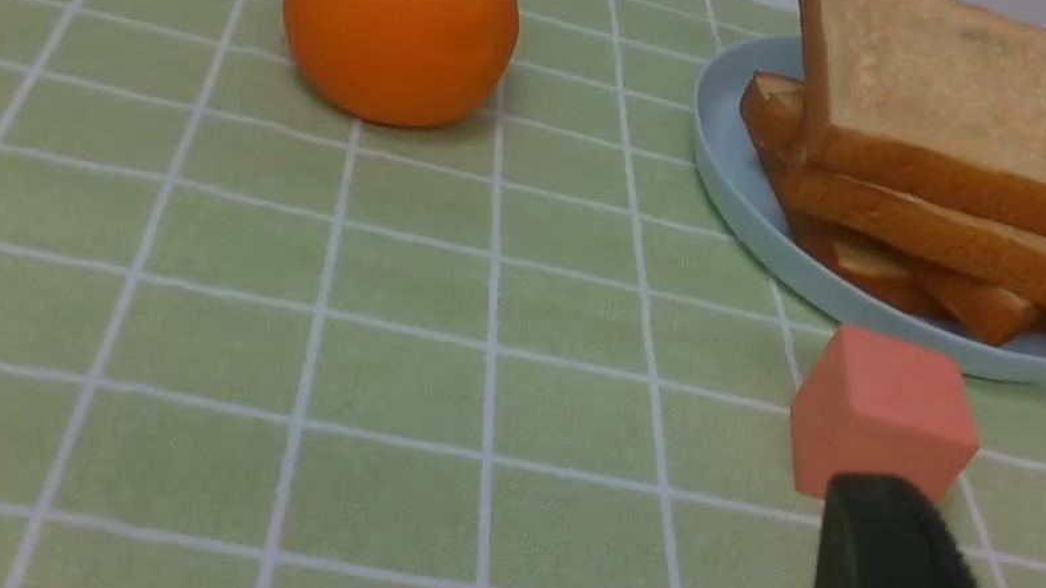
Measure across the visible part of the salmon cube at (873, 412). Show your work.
Real size ≈ 4.8 cm
Endpoints: (789, 410), (972, 416)
Size in pixels = √((972 - 789)² + (416 - 410)²) = 183 px
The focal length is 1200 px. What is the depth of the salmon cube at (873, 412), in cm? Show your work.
Depth = focal length · real size / size in pixels = 1200 · 4.8 / 183 = 31.5 cm
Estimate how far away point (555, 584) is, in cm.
26.6
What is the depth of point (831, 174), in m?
0.362
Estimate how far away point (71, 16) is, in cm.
38.8
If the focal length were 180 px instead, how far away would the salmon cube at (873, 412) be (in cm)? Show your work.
Depth = focal length · real size / size in pixels = 180 · 4.8 / 183 = 4.7 cm
